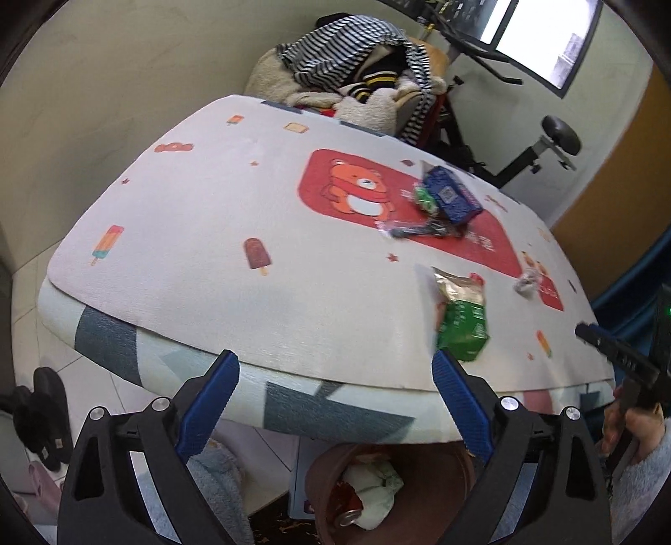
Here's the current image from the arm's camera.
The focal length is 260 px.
the surface at (234, 306) camera range:
192 mm
the surface at (408, 331) camera range:
223 mm
the surface at (423, 238) camera range:
310 mm
the surface at (356, 76) camera range:
630 mm
the surface at (485, 331) camera range:
212 mm
the surface at (536, 147) camera range:
702 mm
